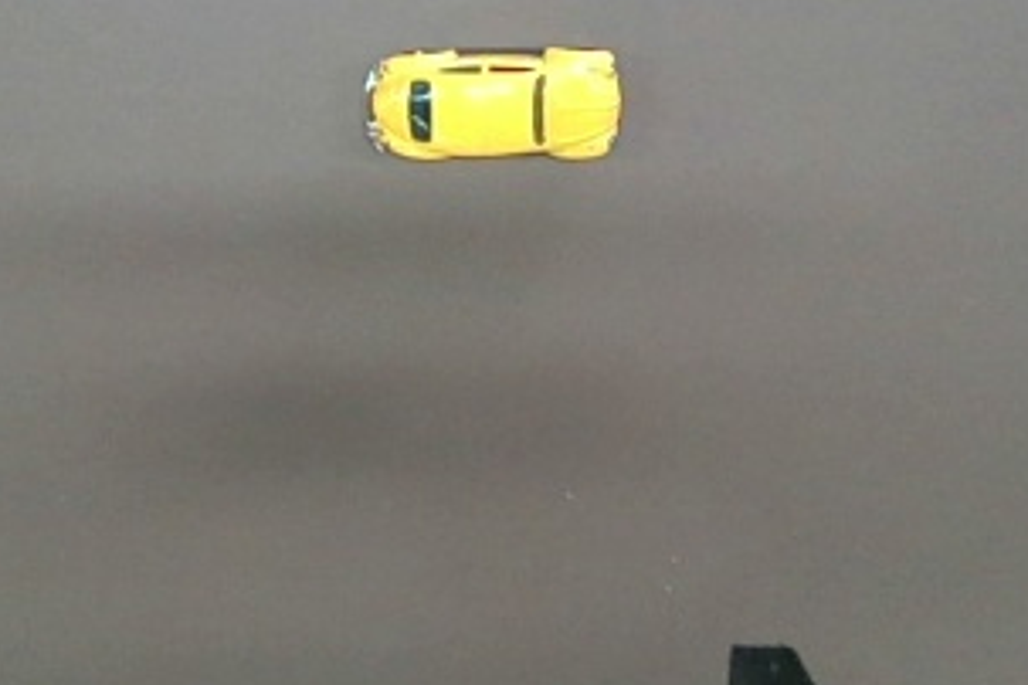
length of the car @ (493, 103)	108mm
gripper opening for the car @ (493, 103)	45mm
